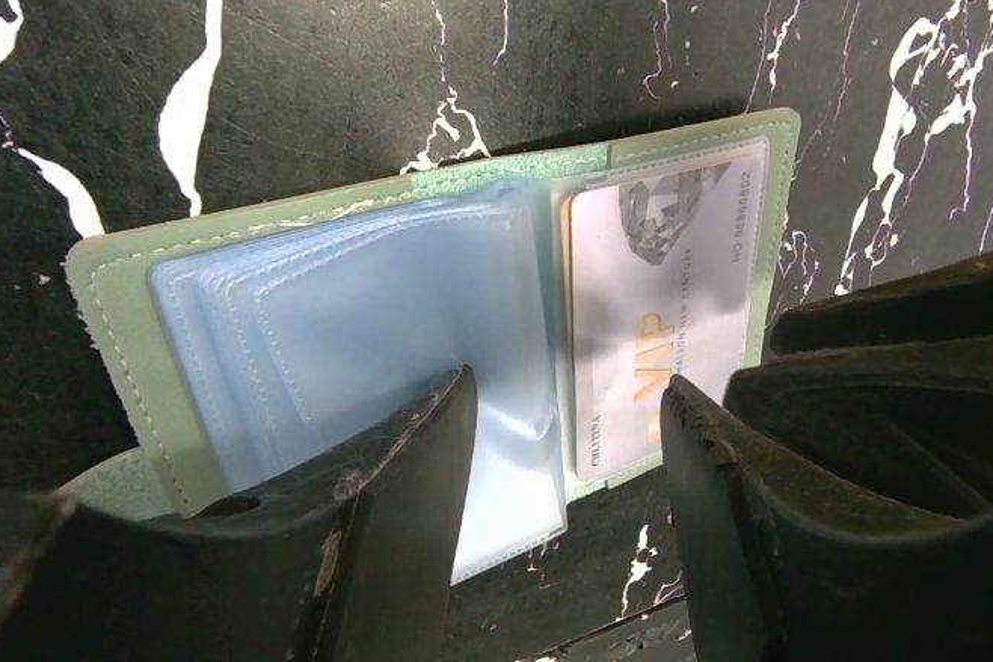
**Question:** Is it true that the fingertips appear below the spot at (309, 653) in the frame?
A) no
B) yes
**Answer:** A)

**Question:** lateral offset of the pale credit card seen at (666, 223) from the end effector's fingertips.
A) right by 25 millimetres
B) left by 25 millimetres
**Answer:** A)

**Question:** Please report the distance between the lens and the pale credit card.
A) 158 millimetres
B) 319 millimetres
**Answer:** A)

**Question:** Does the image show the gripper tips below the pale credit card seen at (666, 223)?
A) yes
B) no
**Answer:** A)

